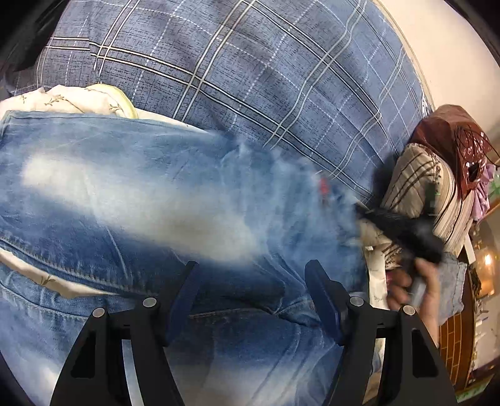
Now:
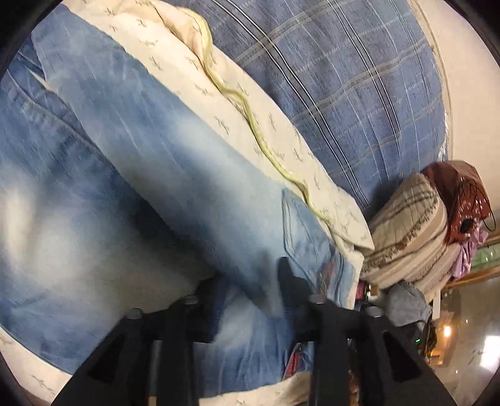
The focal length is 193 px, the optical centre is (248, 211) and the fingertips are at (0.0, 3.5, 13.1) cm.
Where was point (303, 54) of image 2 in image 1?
[242, 76]
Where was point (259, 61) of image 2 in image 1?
[199, 106]
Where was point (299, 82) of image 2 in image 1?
[252, 108]
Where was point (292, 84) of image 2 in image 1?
[244, 114]
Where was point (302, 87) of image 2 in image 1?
[258, 113]
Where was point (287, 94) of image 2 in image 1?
[244, 127]
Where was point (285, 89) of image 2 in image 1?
[239, 122]
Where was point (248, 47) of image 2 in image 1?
[179, 95]
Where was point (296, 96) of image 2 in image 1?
[254, 124]
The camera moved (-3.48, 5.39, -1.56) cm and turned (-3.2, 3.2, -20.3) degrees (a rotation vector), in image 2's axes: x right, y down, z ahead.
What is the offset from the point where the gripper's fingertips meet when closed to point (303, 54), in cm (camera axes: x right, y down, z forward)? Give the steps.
Same point in image 1: (242, 76)
Lens distortion: too large to triangulate
Depth ≈ 18.5 cm
Right of the camera ≈ 7.3 cm
Down from the camera ≈ -20.9 cm
Offset = (right, down, depth) − fingertips = (7.3, -20.9, 18.5) − (0.0, 3.5, 13.1) = (7.3, -24.4, 5.4) cm
If I closed now, would that point be between the fingertips? no
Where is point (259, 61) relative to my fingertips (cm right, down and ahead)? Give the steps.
Same point in image 1: (199, 106)
Lens distortion: too large to triangulate
Depth ≈ 19.8 cm
Right of the camera ≈ 1.5 cm
Down from the camera ≈ -19.7 cm
Offset = (right, down, depth) − fingertips = (1.5, -19.7, 19.8) − (0.0, 3.5, 13.1) = (1.5, -23.2, 6.7) cm
If I closed now, would that point be between the fingertips? no
